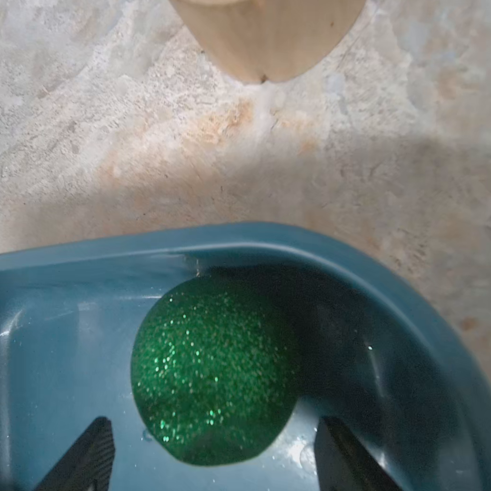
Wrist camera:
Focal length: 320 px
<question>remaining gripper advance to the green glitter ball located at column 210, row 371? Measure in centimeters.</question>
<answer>The approach-axis offset between the TCP and the green glitter ball located at column 210, row 371 is 1 centimeter.</answer>
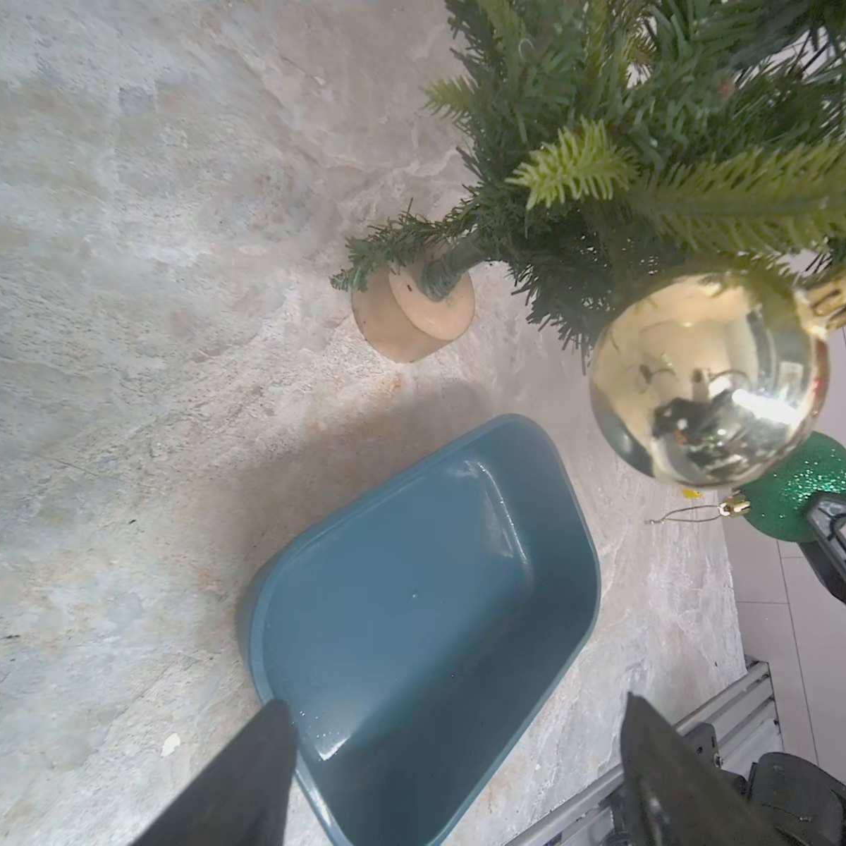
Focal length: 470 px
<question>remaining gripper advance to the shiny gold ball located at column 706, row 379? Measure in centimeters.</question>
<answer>The approach-axis offset between the TCP and the shiny gold ball located at column 706, row 379 is 4 centimeters.</answer>
